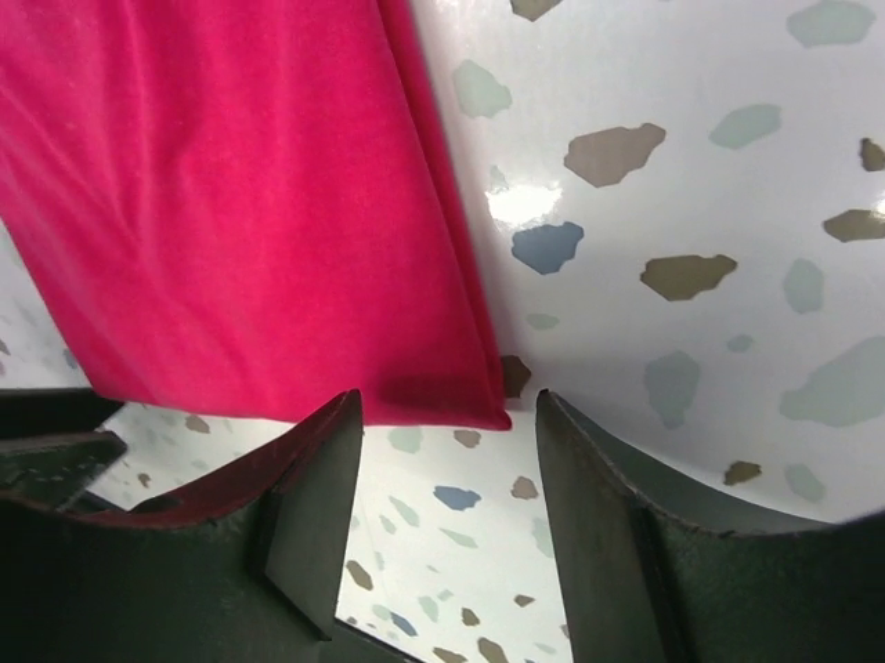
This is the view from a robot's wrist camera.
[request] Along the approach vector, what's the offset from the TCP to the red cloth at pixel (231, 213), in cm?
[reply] about 5.1 cm
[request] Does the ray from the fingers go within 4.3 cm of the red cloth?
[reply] no
